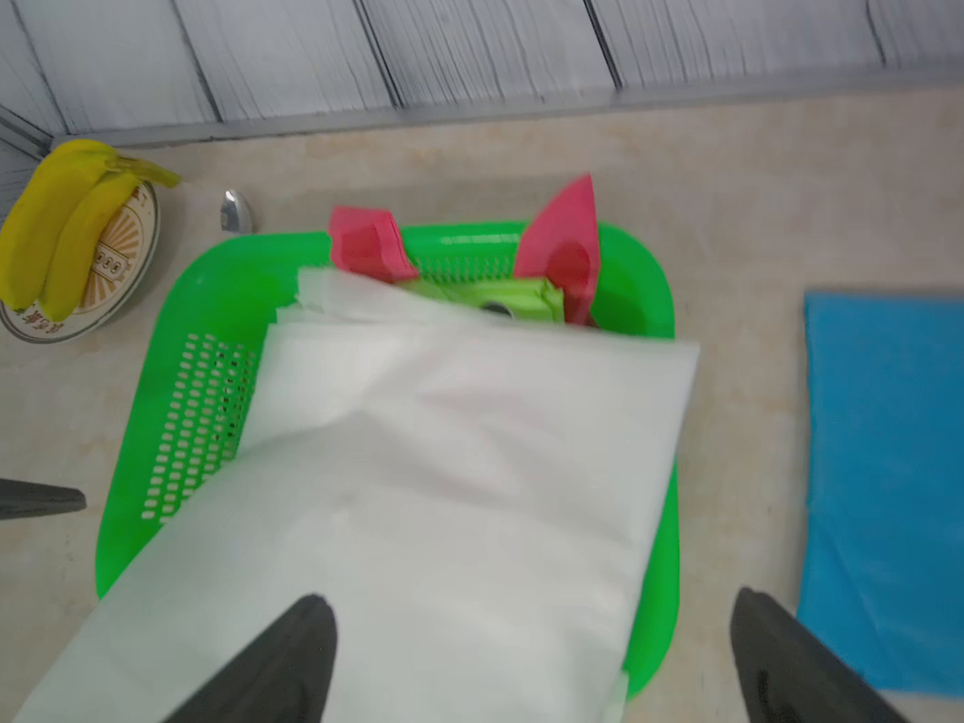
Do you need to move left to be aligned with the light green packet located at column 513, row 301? Yes.
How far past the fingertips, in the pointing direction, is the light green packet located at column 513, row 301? 9in.
